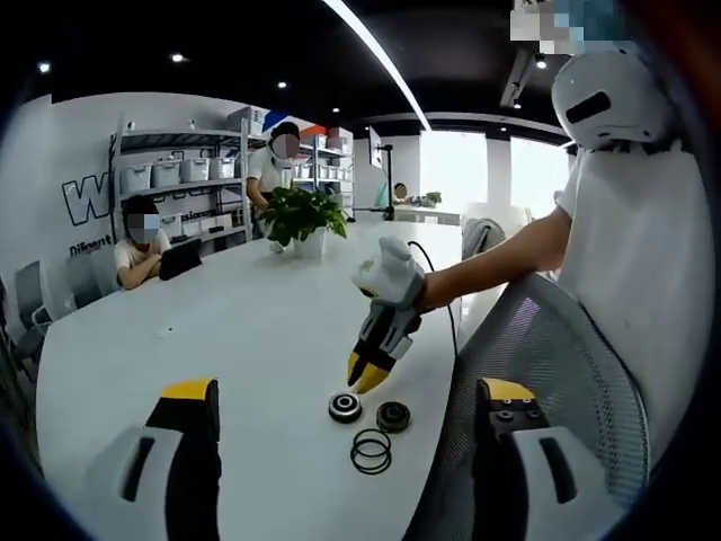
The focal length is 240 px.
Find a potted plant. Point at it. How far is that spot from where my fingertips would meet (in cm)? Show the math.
Where the fingertips would meet: pixel (362, 384), depth ≈ 11.6 cm
Potted plant: pixel (299, 214), depth ≈ 88.6 cm
Forward = object depth - fingertip depth = 88.6 - 11.6 = 77.0 cm
Right of the fingertips ≈ -22.3 cm
Down from the fingertips ≈ -28.5 cm
Straight-line distance = √(forward² + right² + down²) = √(77.0² + (-22.3)² + (-28.5)²) = 85.1 cm
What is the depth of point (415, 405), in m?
0.287
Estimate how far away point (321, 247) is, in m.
0.986
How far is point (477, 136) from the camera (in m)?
4.411
